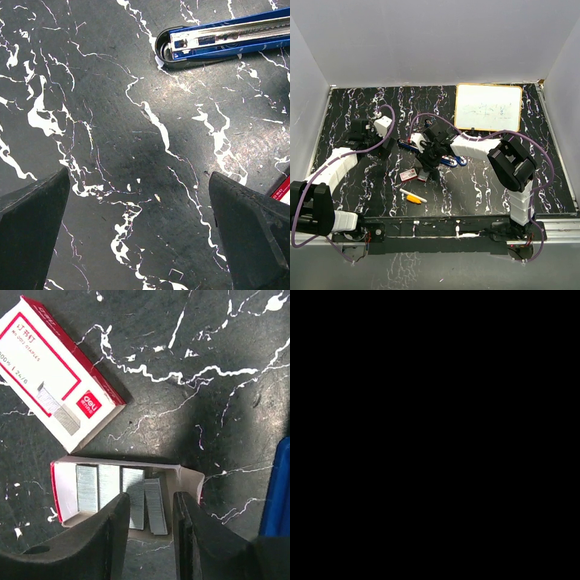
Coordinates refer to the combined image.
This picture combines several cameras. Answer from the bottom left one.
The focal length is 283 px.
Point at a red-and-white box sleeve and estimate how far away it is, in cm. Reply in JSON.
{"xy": [52, 376], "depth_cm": 13.5}
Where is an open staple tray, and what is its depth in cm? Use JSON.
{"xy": [73, 494], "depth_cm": 16.0}
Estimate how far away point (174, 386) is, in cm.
14.0
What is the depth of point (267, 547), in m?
0.034
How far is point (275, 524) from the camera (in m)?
0.139
